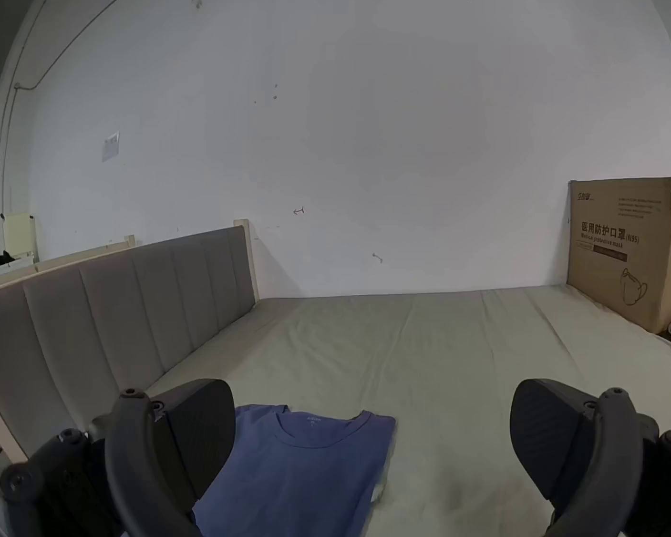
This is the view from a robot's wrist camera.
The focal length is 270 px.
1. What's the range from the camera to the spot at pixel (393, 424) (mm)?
Around 432 millimetres
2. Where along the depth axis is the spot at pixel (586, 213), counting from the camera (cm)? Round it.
Around 79 centimetres
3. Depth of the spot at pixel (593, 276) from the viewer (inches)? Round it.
Around 30 inches
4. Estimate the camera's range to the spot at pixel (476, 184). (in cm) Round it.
Around 98 centimetres
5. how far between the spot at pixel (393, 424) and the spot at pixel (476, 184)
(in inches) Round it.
Around 38 inches
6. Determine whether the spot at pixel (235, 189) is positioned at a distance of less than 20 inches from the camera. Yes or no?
No
